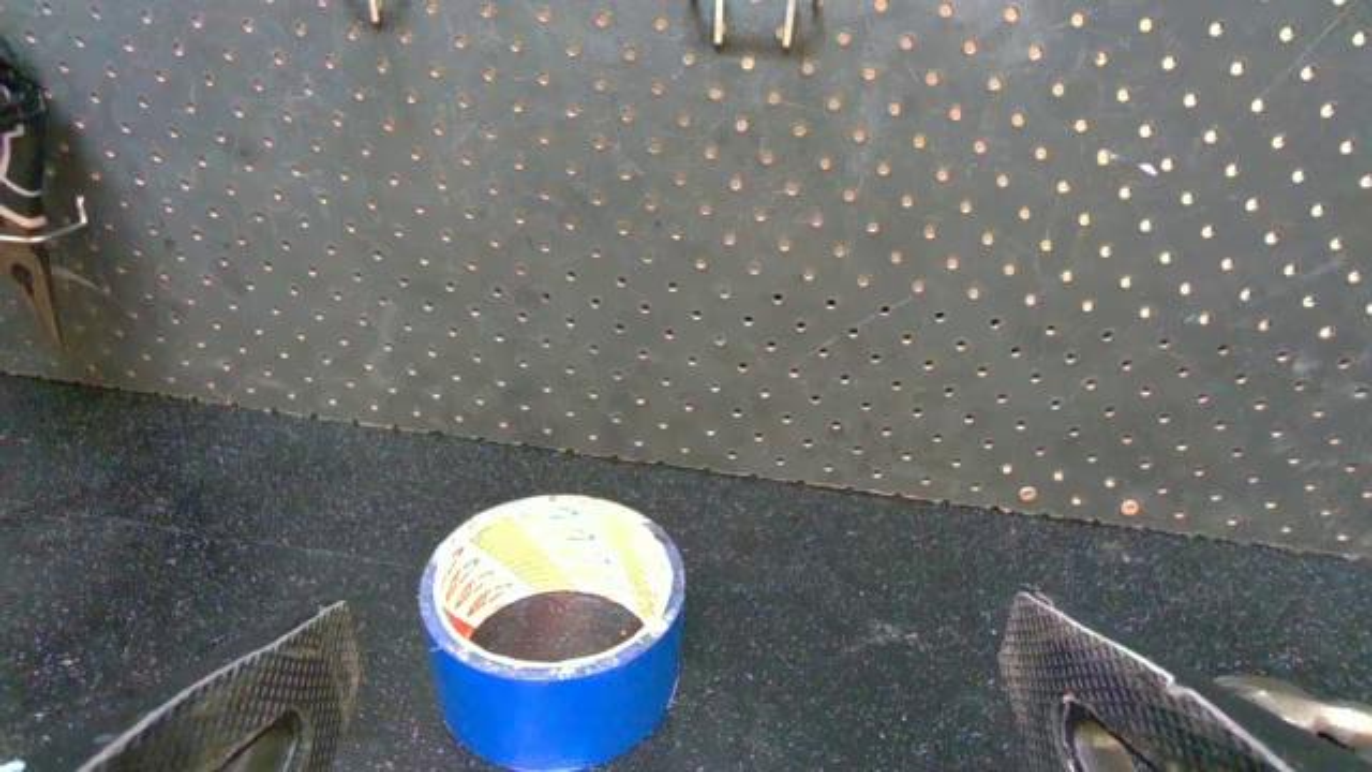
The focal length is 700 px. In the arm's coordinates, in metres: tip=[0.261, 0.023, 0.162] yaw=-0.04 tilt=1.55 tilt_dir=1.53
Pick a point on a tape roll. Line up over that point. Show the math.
Tape roll: at (554, 715)
Spot straight below the gripper: below the image
Offset right in the image ≈ -0.034 m
Offset up in the image ≈ 0.067 m
Image right, in the arm's axes = (cos(yaw), sin(yaw)) = (cos(-0.04), sin(-0.04)) = (0.999, -0.040)
Image up, in the arm's axes = (-sin(yaw), cos(yaw)) = (0.040, 0.999)
Move = offset right × image right + offset up × image up = -0.034 × (0.999, -0.040) + 0.067 × (0.040, 0.999) = (-0.031, 0.068) m
Goal = tip + move = (0.261, 0.023) + (-0.031, 0.068) = (0.230, 0.091) m
Distance to move = √((-0.031)² + 0.068²) = 0.075 m
Lined up before the move (within 0.02 m)? 0.075 ≥ 0.02, so no
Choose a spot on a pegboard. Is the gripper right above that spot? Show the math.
Pegboard: at (935, 256)
Spot straight below the gripper: below the image
Offset right in the image ≈ 0.112 m
Offset up in the image ≈ 0.243 m
Image right, in the arm's axes = (cos(yaw), sin(yaw)) = (cos(-0.04), sin(-0.04)) = (0.999, -0.040)
Image up, in the arm's axes = (-sin(yaw), cos(yaw)) = (0.040, 0.999)
Move = offset right × image right + offset up × image up = 0.112 × (0.999, -0.040) + 0.243 × (0.040, 0.999) = (0.122, 0.238) m
Goal = tip + move = (0.261, 0.023) + (0.122, 0.238) = (0.383, 0.261) m
Distance to move = √(0.122² + 0.238²) = 0.267 m
Lined up (within 0.02 m)? 0.267 ≥ 0.02, so no
